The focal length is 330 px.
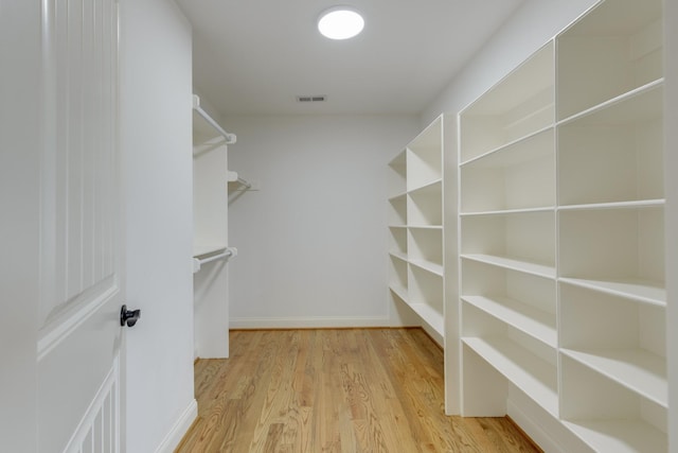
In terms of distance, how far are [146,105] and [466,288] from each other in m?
1.93

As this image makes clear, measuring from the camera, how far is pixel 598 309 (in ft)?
3.76

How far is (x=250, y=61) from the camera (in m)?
2.45

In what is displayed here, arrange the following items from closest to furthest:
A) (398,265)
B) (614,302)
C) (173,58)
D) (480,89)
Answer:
(614,302) → (173,58) → (480,89) → (398,265)

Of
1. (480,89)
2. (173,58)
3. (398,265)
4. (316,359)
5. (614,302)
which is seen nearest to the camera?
(614,302)

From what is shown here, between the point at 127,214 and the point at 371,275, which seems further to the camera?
the point at 371,275

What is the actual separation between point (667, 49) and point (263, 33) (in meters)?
2.03

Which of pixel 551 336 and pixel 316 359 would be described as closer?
pixel 551 336

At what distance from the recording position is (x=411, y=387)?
235cm

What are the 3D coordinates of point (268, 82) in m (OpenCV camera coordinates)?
(-0.61, -1.25, 2.81)

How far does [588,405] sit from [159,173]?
2.03 m

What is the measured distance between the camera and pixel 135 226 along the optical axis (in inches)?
54.2

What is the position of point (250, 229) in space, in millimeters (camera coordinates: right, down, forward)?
(-1004, 36, 3691)

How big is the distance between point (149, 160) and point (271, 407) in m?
1.66

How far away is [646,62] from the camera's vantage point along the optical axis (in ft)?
3.64

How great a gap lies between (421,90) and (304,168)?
147cm

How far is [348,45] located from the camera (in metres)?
2.25

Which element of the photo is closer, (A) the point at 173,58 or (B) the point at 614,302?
(B) the point at 614,302

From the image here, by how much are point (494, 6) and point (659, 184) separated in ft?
4.54

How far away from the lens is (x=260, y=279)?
3684 millimetres

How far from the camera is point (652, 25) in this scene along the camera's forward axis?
1.08 metres

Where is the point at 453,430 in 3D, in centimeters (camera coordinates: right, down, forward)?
(66, 117, 187)

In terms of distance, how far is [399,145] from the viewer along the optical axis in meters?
3.73
